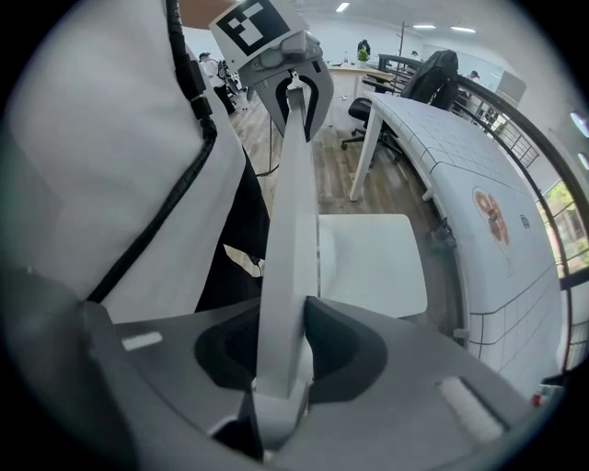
Question: Is it the surface at (266, 298) or the surface at (378, 246) that's farther from the camera?
Answer: The surface at (378, 246)

Question: What depth would a depth sensor at the camera report for the table leg at (369, 151)? I need it in centimetres. Answer 'n/a' if you can't see it.
Answer: 65 centimetres

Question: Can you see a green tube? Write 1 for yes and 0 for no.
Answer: 0

